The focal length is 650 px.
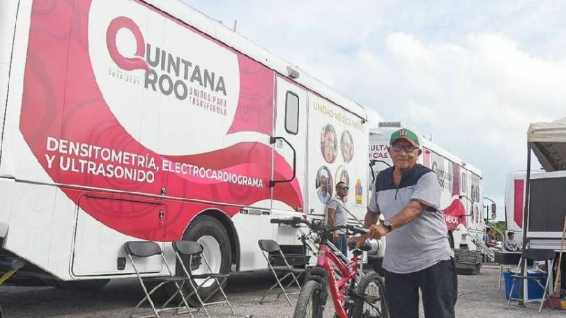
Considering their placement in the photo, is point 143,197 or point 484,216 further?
point 484,216

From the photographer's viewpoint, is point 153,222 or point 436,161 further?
point 436,161

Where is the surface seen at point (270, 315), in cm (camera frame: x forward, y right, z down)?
(681, -13, 163)

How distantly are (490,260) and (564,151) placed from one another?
481 inches

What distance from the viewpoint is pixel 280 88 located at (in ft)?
27.1

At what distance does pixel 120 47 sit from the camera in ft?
18.7

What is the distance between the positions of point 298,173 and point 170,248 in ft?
9.03

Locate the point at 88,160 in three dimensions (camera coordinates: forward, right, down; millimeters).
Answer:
(5318, -1591, 11)

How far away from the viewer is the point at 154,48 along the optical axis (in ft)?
20.1

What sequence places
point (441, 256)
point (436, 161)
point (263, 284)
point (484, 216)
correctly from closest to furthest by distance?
point (441, 256)
point (263, 284)
point (436, 161)
point (484, 216)

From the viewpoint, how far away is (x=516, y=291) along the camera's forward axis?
9080 mm

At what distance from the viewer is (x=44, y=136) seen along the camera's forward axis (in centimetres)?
493

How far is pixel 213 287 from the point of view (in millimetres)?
7093

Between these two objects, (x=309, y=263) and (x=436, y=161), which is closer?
(x=309, y=263)

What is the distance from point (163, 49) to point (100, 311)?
271 centimetres

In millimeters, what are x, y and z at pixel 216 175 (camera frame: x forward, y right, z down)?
(6950, -709, 170)

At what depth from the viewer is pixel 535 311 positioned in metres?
8.05

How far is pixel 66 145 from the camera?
511 centimetres

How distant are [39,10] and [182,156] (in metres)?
2.06

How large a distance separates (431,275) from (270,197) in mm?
4021

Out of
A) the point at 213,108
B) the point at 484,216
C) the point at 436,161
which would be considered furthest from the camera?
the point at 484,216

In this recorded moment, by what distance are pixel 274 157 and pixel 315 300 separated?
439cm

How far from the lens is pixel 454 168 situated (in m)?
17.3
